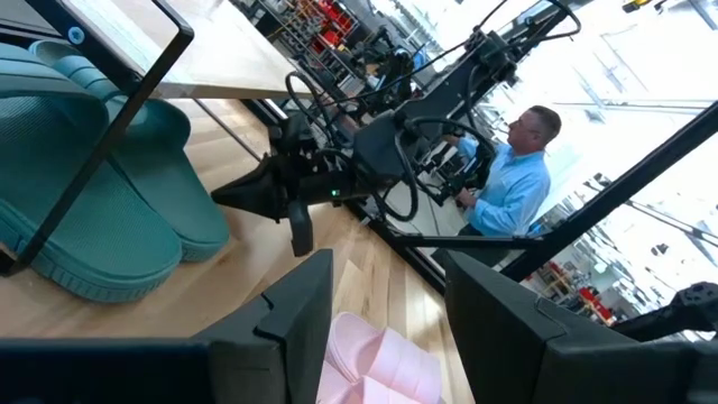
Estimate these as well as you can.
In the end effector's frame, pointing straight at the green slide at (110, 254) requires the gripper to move down.
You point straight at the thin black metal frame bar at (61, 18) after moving 14.7 centimetres to the left and 7.9 centimetres up.
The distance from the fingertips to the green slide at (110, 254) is 20.0 centimetres.
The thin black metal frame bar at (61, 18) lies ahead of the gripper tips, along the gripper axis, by 8.5 centimetres.
